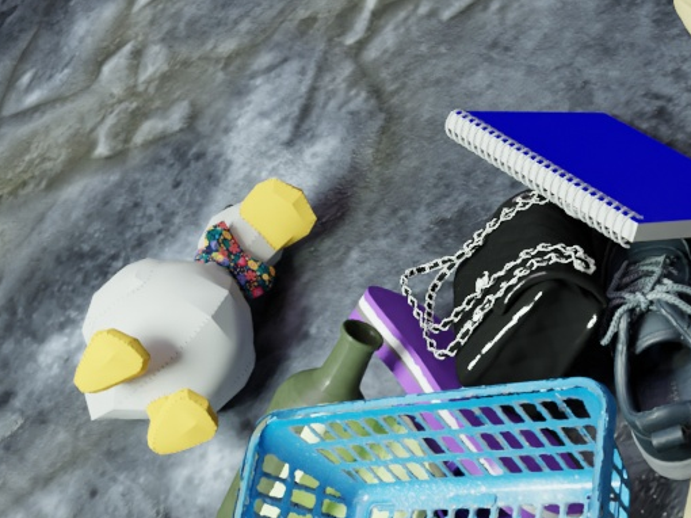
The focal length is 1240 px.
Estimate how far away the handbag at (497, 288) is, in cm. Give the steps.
Endpoints: (400, 288), (606, 288)
Actual span: about 14.6 cm
Span in the image = 606 - 400 = 206 px
Distance = focal length * actual span / span in the image = 1240 * 14.6 / 206 = 87.9 cm
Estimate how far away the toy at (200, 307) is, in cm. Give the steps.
Endpoints: (271, 177), (156, 453)
Actual span: about 25.6 cm
Span in the image = sqrt((271 - 156)^2 + (453 - 177)^2) = 299 px
Distance = focal length * actual span / span in the image = 1240 * 25.6 / 299 = 106.2 cm
